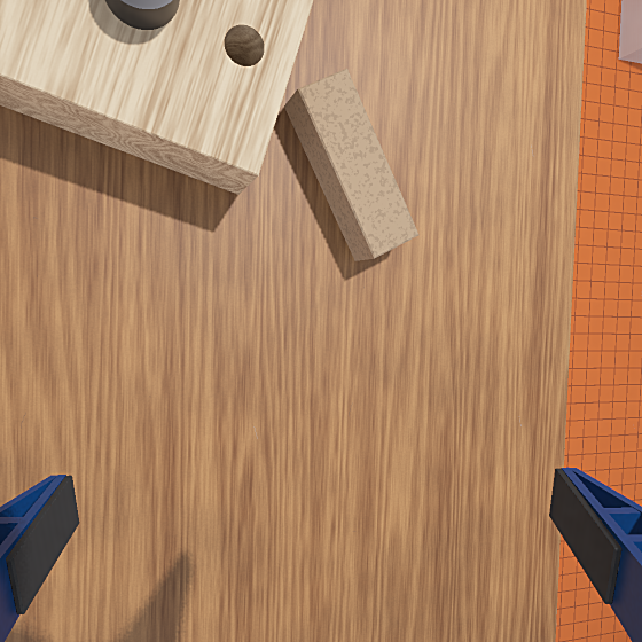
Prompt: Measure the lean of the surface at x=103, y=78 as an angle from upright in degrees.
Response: 90°

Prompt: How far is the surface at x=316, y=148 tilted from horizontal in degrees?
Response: 90°

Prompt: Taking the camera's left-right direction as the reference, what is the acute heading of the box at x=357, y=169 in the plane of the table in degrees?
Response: 64°

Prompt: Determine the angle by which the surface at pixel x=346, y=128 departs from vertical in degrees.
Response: 90°

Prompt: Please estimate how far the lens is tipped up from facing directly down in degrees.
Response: 18°

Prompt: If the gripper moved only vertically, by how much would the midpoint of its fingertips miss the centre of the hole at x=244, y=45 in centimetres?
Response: 14 cm

